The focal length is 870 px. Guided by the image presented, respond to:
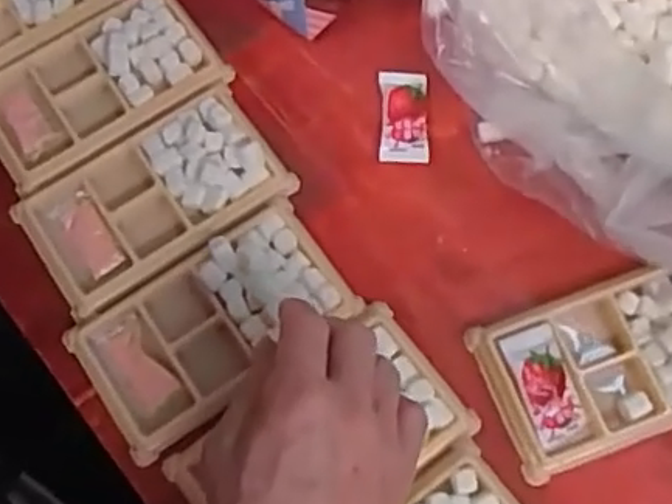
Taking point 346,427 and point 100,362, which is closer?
point 346,427

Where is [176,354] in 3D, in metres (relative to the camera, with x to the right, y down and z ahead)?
(-0.082, 0.053, 0.445)

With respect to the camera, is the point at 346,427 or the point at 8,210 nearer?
the point at 346,427

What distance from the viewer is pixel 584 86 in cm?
46.3

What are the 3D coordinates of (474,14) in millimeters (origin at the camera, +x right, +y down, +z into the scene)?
(74, -128, 467)

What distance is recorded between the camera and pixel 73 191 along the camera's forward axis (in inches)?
18.64

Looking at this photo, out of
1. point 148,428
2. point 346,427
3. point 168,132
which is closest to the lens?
point 346,427

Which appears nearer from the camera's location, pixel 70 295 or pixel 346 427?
pixel 346 427

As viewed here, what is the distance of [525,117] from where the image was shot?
0.45m

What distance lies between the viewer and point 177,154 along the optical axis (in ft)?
1.56

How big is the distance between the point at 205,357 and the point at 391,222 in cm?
12.5

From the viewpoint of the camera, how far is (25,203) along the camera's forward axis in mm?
470

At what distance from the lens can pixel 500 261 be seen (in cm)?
47.5

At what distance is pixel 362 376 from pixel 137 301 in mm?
152

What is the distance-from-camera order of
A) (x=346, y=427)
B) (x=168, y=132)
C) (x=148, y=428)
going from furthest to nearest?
(x=168, y=132)
(x=148, y=428)
(x=346, y=427)

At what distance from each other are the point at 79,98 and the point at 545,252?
0.905 ft

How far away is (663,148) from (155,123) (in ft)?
0.89

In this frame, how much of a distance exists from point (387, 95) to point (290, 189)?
0.265 ft

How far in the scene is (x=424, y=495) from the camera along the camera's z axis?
42.3cm

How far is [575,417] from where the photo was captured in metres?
0.44

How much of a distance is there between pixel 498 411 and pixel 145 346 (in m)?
0.18

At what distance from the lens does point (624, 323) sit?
45.5 centimetres

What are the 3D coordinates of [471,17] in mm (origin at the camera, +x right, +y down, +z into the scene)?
(73, -127, 468)
